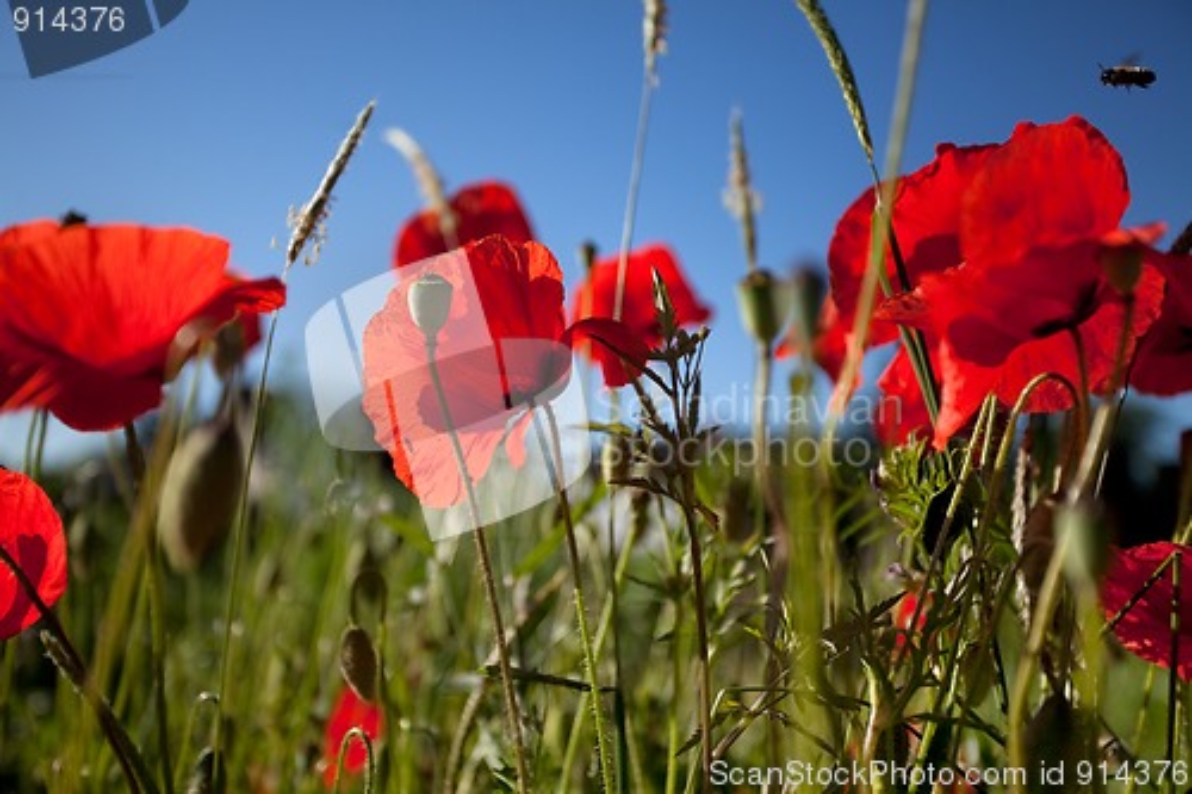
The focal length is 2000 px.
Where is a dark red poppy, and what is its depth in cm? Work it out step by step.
Position in the image: (1009, 265)
Edges: (876, 339), (1124, 168)
Span in pixels = √((1124 − 876)² + (339 − 168)²) = 301 px
Actual span ≈ 7.0 cm
Depth = focal length × actual span / span in pixels = 2000 × 7.0 / 301 = 46.5 cm
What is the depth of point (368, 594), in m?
0.581
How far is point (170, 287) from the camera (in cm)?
48.7
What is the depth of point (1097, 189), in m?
0.463
